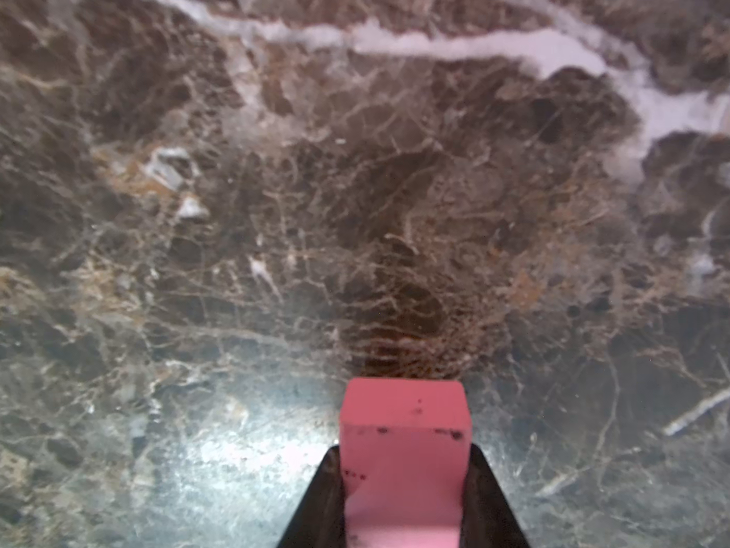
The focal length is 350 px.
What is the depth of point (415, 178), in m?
0.086
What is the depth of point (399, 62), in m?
0.081
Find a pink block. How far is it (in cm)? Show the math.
Location: (404, 420)
Edge pixels: (342, 471), (466, 471)
Size in pixels = 466 - 342 = 124 px
True size ~ 2.8 cm
Distance = focal length * true size / size in pixels = 350 * 2.8 / 124 = 7.9 cm
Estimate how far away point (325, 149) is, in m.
0.085
